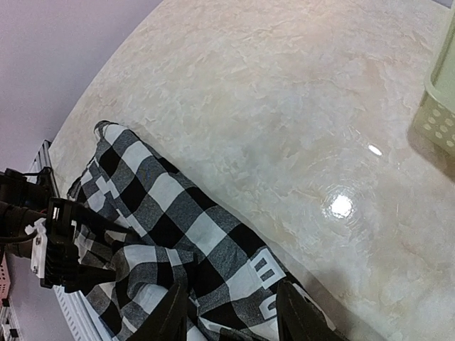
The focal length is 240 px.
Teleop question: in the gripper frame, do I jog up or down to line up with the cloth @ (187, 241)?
down
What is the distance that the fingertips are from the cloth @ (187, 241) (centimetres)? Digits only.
17.9
